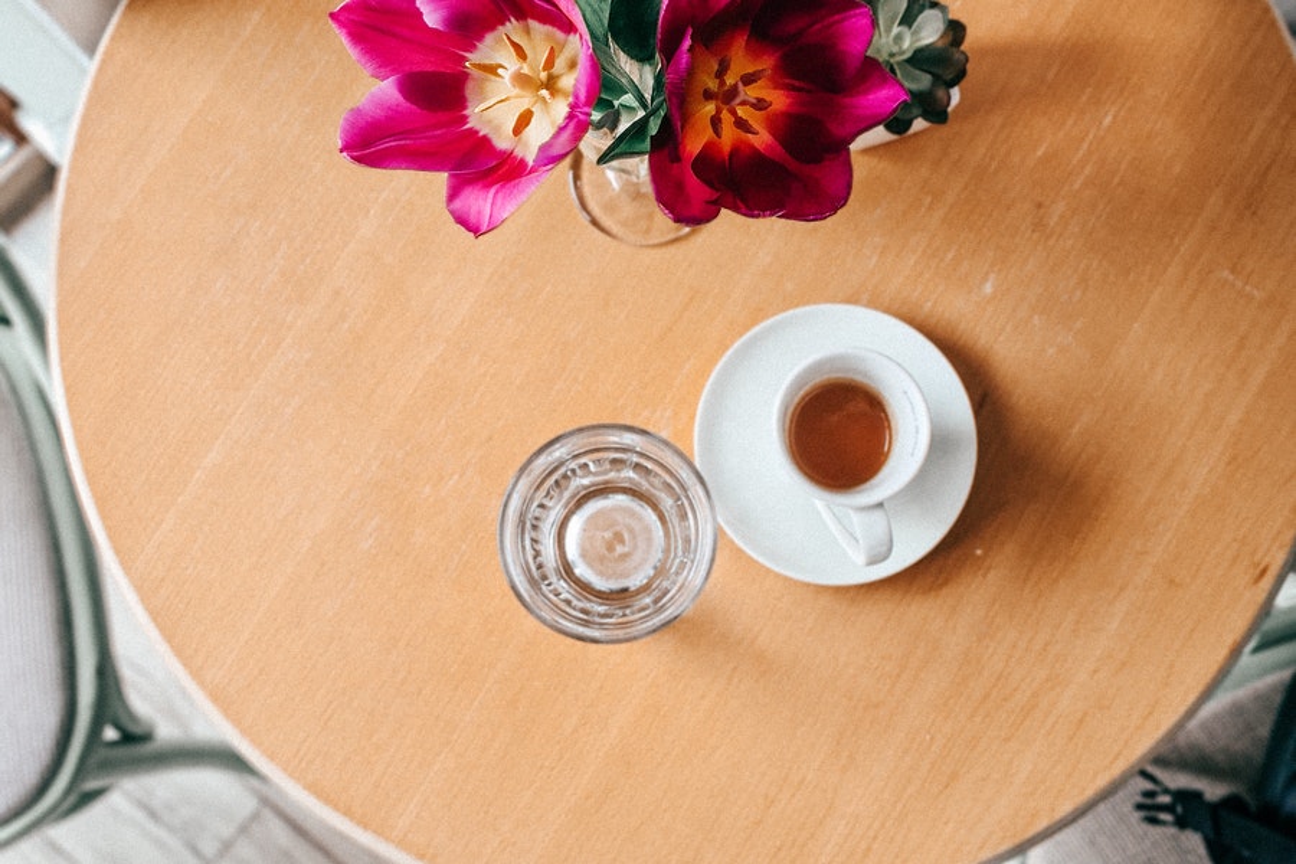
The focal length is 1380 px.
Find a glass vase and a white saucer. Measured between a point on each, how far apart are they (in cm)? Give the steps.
Glass vase: at (619, 196), depth ≈ 57.1 cm
White saucer: at (755, 445), depth ≈ 55.4 cm
Difference in the image plane ≈ 11.6 cm
Depth difference = 57.1 − 55.4 = 1.7 cm
Distance = √(difference in the image plane² + depth difference²) = √(11.6² + 1.7²) = 11.7 cm
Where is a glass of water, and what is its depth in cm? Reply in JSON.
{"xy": [606, 534], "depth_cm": 59.1}
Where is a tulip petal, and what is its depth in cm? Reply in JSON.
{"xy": [416, 127], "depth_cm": 42.4}
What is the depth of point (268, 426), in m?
0.570
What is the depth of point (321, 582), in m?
0.561
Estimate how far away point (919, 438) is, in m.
0.527
